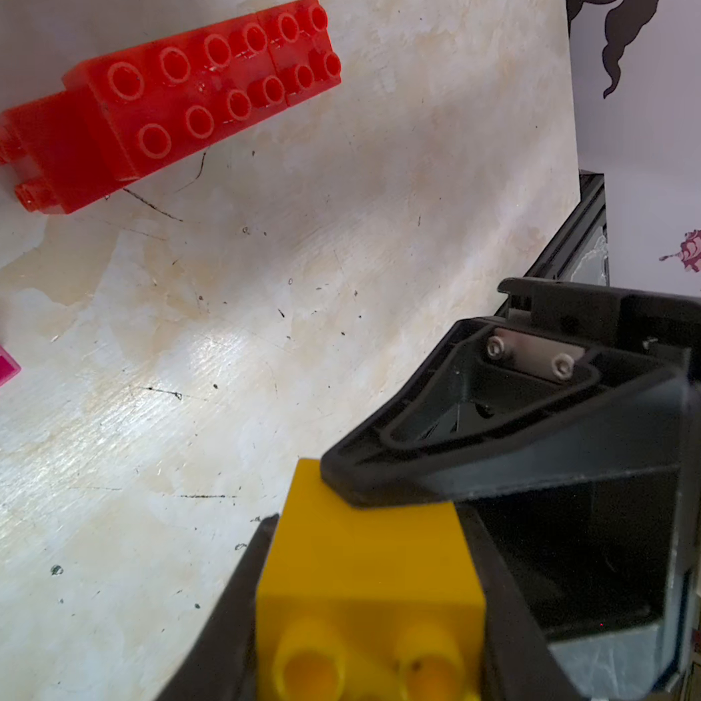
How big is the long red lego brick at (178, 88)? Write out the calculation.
Physical size ≈ 12.2 cm
Edge pixels: (14, 167), (326, 18)
Apparent size = √((326 - 14)² + (167 - 18)²) = 346 px
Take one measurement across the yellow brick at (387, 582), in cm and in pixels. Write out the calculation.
Physical size ≈ 3.3 cm
Edge pixels: (259, 582), (479, 582)
Apparent size = 479 - 259 = 220 px
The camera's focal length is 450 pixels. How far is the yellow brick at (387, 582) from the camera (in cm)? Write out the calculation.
Depth = focal length · physical size / apparent size = 450 · 3.3 / 220 = 6.8 cm
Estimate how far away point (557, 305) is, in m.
0.146
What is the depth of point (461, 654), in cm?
6.5
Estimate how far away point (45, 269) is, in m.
0.168
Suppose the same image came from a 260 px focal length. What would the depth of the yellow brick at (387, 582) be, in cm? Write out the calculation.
Depth = focal length · physical size / apparent size = 260 · 3.3 / 220 = 3.9 cm
